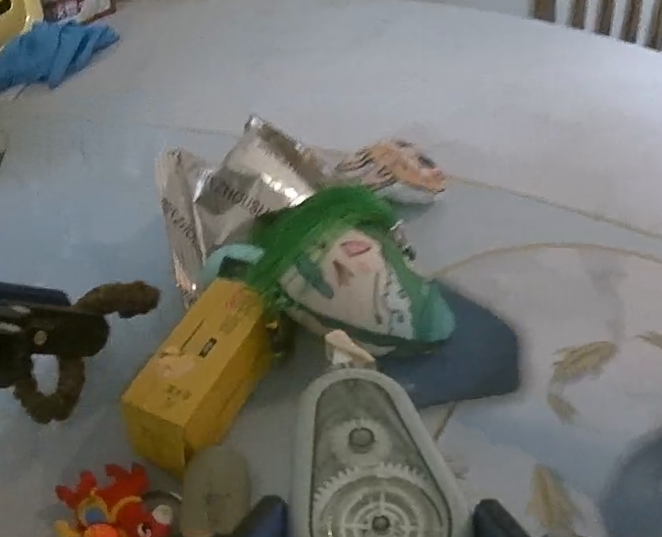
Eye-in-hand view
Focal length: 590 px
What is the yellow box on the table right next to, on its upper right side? The green-haired plush item
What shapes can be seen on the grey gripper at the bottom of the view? Toothed gear wheels
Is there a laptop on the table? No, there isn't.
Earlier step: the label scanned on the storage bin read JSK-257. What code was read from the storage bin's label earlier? JSK-257
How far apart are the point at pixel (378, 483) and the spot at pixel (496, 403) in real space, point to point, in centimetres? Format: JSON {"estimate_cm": 10.7}
